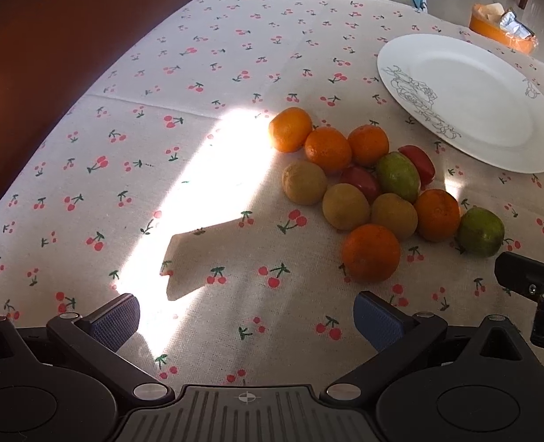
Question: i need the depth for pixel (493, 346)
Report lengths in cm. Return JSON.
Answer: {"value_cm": 7.9}

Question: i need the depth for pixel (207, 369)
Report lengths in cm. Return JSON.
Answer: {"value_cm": 15.7}

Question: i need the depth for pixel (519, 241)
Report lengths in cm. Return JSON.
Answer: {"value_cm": 18.6}

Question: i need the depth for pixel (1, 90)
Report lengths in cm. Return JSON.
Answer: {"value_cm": 19.3}

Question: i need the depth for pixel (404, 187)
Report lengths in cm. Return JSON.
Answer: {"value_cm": 19.0}

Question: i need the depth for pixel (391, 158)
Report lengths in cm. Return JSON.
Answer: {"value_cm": 19.5}

